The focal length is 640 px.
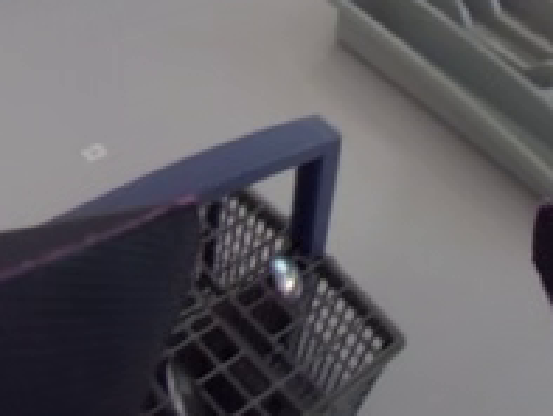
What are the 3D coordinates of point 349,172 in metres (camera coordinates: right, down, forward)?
(0.062, -0.030, 0.541)

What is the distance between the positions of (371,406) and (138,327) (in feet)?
1.126

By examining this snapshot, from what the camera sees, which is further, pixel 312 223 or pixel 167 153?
pixel 167 153

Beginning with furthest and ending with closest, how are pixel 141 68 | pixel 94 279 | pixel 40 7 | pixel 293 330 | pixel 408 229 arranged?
pixel 40 7
pixel 141 68
pixel 408 229
pixel 293 330
pixel 94 279

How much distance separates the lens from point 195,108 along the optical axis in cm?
56.9

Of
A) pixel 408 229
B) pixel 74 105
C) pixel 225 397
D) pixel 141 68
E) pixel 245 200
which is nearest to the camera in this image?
pixel 225 397

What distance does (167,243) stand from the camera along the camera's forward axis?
9.6 cm

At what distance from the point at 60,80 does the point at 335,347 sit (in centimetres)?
39.3

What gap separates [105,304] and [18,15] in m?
0.631

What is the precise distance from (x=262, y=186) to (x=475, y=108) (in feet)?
0.669

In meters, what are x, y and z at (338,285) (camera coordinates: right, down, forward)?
(0.031, 0.040, 0.325)

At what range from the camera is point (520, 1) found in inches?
28.98

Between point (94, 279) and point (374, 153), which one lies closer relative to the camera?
point (94, 279)

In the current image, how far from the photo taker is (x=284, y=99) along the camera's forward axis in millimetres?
591

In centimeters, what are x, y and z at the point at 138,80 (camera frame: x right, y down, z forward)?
(-13.1, -11.5, 58.1)

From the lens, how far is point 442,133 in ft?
1.938

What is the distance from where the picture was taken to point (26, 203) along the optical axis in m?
0.470

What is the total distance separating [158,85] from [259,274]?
31.8 centimetres

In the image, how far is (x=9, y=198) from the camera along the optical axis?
0.471m

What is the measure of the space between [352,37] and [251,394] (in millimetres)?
454

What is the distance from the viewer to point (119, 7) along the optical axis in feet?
2.150

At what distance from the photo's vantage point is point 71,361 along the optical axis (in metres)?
0.073

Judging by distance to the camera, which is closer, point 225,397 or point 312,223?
point 225,397
